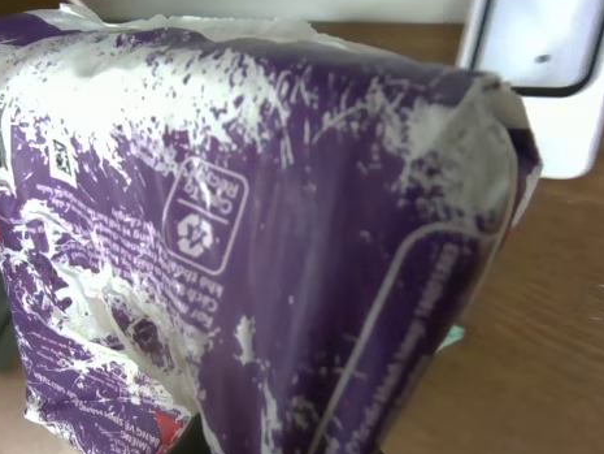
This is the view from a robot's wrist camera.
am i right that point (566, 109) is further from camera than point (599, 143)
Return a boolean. false
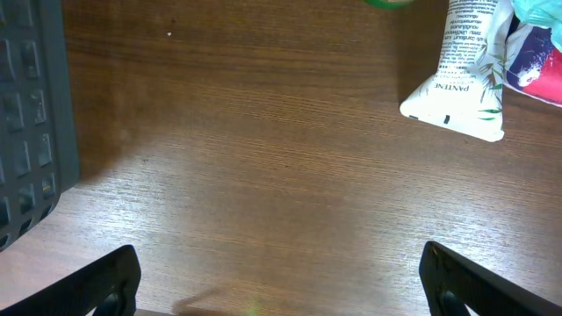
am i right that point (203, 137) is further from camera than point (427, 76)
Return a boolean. true
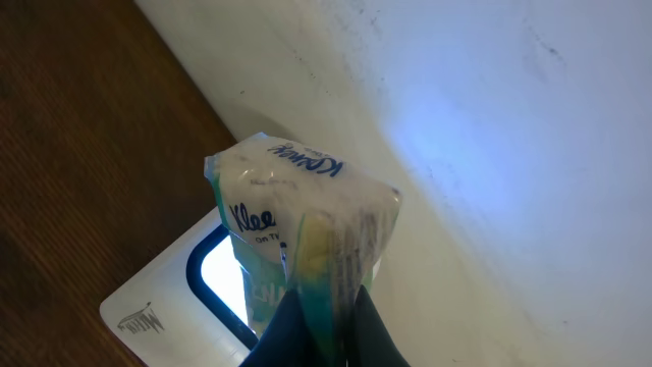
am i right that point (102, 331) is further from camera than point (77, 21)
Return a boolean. false
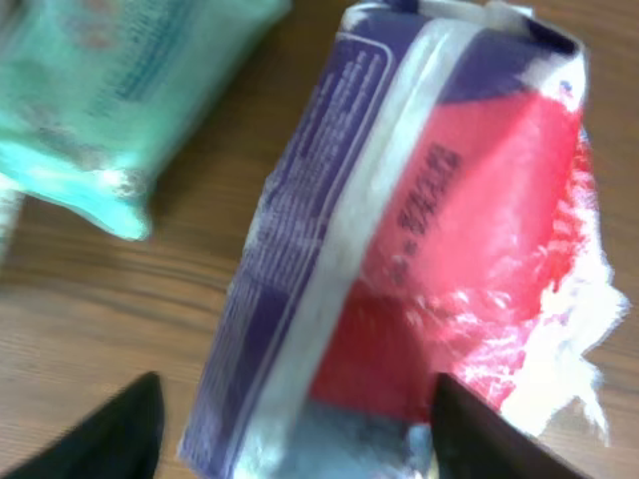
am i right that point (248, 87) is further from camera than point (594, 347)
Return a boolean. false
